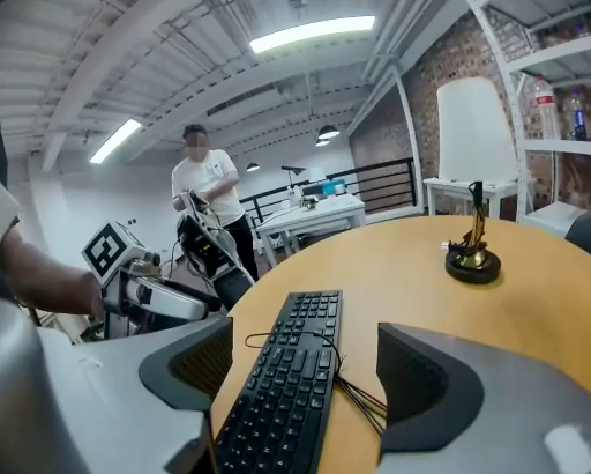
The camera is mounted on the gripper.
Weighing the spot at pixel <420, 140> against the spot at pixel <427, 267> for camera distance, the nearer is the spot at pixel <427, 267>.
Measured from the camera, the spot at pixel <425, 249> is 1.4 feet away.
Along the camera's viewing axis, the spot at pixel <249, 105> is 9.4 feet out.
